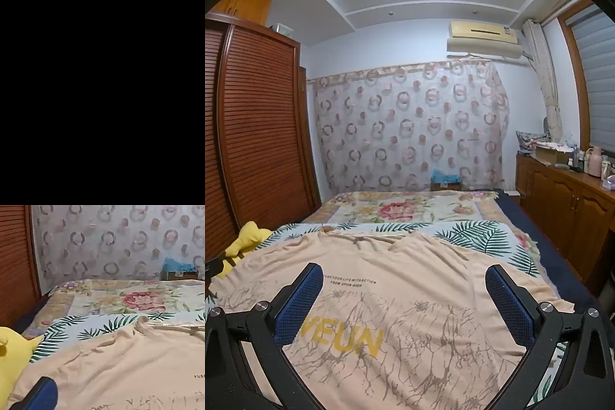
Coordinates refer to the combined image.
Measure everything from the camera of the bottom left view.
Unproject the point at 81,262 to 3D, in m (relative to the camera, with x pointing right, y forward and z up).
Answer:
(-0.233, 2.271, 0.478)

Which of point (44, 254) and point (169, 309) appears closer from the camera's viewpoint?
point (169, 309)

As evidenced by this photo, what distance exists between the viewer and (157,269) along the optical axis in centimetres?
219.5

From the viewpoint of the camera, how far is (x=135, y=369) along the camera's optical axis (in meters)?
0.33

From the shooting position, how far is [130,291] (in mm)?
1445

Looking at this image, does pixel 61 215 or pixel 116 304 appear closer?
pixel 116 304

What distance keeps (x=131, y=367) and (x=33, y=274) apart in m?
1.18

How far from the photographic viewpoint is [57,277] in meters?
2.37

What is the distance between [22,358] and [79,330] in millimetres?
290

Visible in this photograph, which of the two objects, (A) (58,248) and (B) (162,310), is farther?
(A) (58,248)

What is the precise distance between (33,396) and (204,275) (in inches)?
92.74

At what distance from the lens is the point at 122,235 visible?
2107 millimetres

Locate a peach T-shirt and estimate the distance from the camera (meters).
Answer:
(150, 365), 0.330 meters

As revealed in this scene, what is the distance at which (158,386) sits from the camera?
28.4cm

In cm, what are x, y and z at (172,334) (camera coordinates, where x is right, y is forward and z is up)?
(13.7, 39.8, -5.3)

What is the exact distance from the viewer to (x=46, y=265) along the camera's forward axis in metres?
2.33

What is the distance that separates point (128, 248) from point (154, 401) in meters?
2.04

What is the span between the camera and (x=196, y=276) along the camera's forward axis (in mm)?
1914
